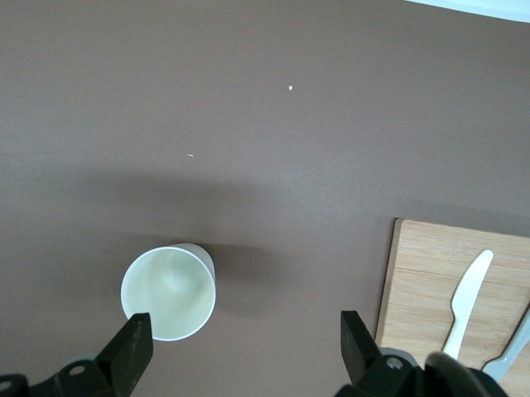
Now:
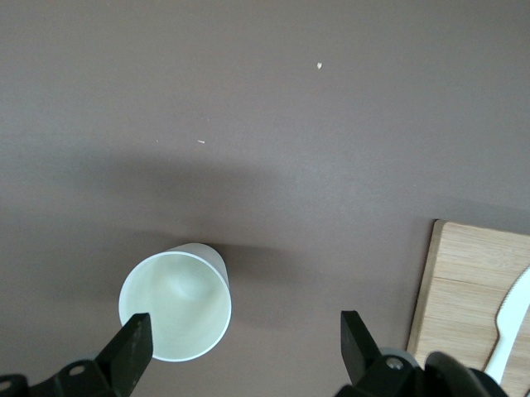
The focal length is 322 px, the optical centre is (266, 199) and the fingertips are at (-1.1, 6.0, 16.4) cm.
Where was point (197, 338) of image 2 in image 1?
[186, 323]
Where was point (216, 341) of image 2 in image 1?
[203, 324]
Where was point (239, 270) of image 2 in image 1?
[225, 265]
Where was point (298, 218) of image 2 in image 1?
[276, 220]
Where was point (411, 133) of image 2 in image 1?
[372, 143]
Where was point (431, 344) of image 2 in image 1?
[395, 328]
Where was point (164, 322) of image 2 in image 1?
[159, 311]
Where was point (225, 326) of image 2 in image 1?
[210, 311]
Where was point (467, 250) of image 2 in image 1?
[423, 243]
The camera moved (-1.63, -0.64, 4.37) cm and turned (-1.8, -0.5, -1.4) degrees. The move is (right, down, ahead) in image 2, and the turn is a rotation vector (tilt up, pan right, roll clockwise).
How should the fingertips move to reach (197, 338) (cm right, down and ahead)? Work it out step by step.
Same point in image 1: (186, 323)
Lens distortion: small
Without the rotation = (186, 323) rotated by (1.8, 0.5, 1.4) degrees = (187, 309)
Shift in y = 309 - 338 = -29 px
Pixels from centre = 309 - 199 = 110 px
Depth = (focal length * move down - pixels from centre * move ahead) / shift = (322 * (-0.64) - 110 * 4.37) / (-29) = (-206.08 - 480.7) / (-29) = -686.78 / (-29) = 23.7 cm
Right of the camera = (x - centre x) * depth / focal length = (197 - 266) * 23.7 / 322 = -5.1 cm
Down from the camera = (y - centre y) * depth / focal length = (338 - 199) * 23.7 / 322 = 10.2 cm
From the fingertips = (right, down, depth) - fingertips = (-5.1, 10.2, 23.7) - (-1.1, 6.0, 16.4) = (-4.0, 4.2, 7.3) cm
If I closed now, would that point be between the fingertips? no
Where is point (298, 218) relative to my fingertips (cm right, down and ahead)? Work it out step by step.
Same point in image 1: (276, 220)
Lens distortion: small
Without the rotation = (276, 220) rotated by (1.8, 0.5, 1.4) degrees = (278, 210)
Shift in x = 278 - 298 = -20 px
Pixels from centre = 278 - 266 = 12 px
Depth = (focal length * move right - pixels from centre * move ahead) / shift = (322 * (-1.63) - 12 * 4.37) / (-20) = (-524.86 - 52.44) / (-20) = -577.3 / (-20) = 28.9 cm
Right of the camera = (x - centre x) * depth / focal length = (298 - 266) * 28.9 / 322 = 2.9 cm
Down from the camera = (y - centre y) * depth / focal length = (218 - 199) * 28.9 / 322 = 1.7 cm
From the fingertips = (right, down, depth) - fingertips = (2.9, 1.7, 28.9) - (-1.1, 6.0, 16.4) = (4.0, -4.3, 12.5) cm
If I closed now, would that point be between the fingertips? no
